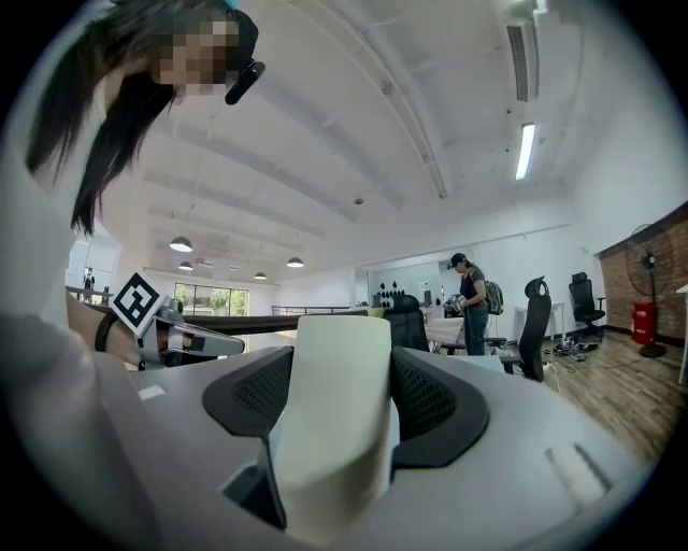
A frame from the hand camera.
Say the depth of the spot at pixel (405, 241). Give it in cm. 376.3
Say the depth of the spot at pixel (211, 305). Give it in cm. 515.3
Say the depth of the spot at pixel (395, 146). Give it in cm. 229.4
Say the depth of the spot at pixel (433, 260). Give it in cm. 460.7
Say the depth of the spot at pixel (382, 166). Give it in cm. 277.0
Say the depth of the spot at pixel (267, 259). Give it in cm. 655.6
